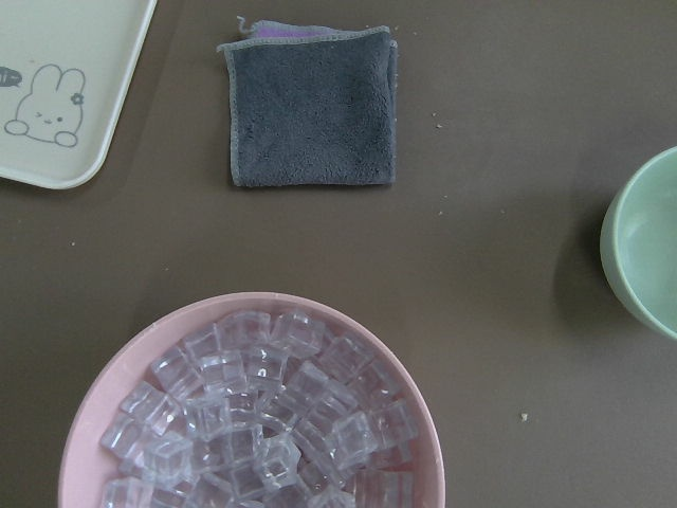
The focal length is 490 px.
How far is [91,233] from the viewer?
37.2 centimetres

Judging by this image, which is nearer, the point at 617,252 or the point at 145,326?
the point at 617,252

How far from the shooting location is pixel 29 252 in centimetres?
37.0

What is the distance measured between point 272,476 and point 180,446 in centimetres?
5.8

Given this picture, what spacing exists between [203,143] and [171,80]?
2.30 inches

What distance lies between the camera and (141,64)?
1.280 ft

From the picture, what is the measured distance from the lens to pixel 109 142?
373 mm

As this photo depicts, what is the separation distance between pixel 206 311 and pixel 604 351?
280 mm

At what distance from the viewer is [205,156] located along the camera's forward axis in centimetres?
37.9

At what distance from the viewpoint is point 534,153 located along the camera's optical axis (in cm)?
37.5

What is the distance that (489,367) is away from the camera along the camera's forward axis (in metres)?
0.353

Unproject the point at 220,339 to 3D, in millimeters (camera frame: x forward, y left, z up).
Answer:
(292, 71, -52)

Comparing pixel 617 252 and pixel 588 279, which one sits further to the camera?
pixel 588 279

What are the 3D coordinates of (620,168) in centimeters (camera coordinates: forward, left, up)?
(37.2, -21.4, 6.4)

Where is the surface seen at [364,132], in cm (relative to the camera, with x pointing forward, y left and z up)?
(36.5, -1.8, 8.9)

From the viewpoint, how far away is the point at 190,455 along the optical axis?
0.945 feet

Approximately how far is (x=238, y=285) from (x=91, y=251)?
0.115 metres

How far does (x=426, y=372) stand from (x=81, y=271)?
26.7 centimetres

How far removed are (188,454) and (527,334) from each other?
0.796 feet

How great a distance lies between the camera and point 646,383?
1.148 feet
